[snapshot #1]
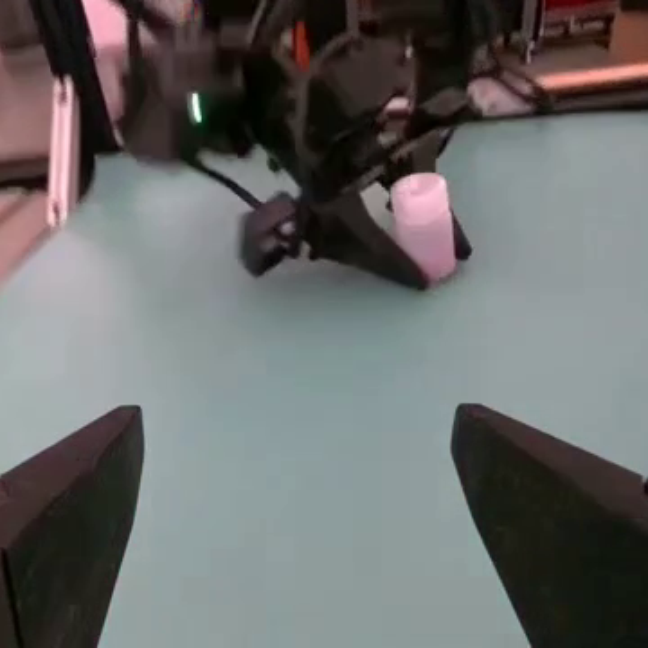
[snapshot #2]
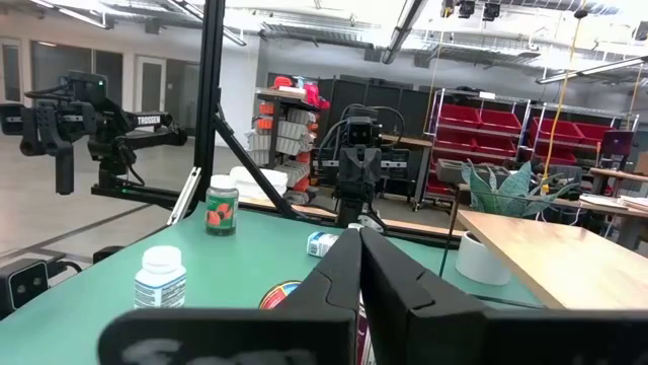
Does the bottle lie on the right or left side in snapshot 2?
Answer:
Left.
